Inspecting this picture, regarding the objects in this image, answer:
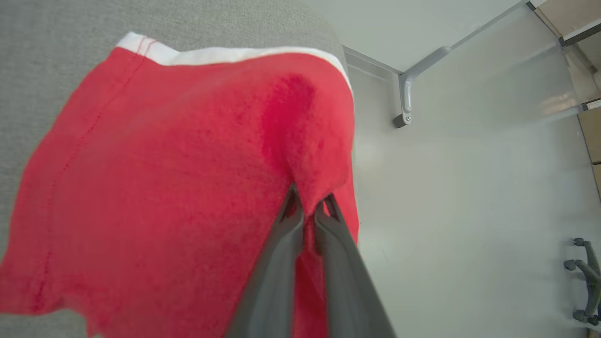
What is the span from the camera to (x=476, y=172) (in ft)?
4.04

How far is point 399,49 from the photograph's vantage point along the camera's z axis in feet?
2.48

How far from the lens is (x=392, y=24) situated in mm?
661

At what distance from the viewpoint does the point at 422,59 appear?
79.6 centimetres

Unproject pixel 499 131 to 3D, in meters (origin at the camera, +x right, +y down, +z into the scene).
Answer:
(1.260, -0.230, 1.421)

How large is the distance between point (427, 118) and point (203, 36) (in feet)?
3.66

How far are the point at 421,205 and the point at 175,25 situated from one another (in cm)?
99.1

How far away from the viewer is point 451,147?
1190mm

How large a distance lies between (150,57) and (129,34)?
0.078ft

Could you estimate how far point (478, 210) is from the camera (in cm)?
106.3

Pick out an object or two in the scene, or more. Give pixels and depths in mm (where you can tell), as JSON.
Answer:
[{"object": "metal frame leg", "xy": [406, 101], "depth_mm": 929}, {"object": "garment", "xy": [164, 188]}]

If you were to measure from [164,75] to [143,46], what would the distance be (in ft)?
0.10

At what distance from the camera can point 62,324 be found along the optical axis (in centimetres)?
13.7

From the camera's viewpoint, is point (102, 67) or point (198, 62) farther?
point (198, 62)

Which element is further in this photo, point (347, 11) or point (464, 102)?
point (464, 102)

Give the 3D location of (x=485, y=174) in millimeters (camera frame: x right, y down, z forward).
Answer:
(1021, 37, 1244)

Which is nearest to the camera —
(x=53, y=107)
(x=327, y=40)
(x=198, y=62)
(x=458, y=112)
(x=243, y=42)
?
(x=53, y=107)

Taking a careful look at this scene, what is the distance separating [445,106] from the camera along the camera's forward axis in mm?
1221
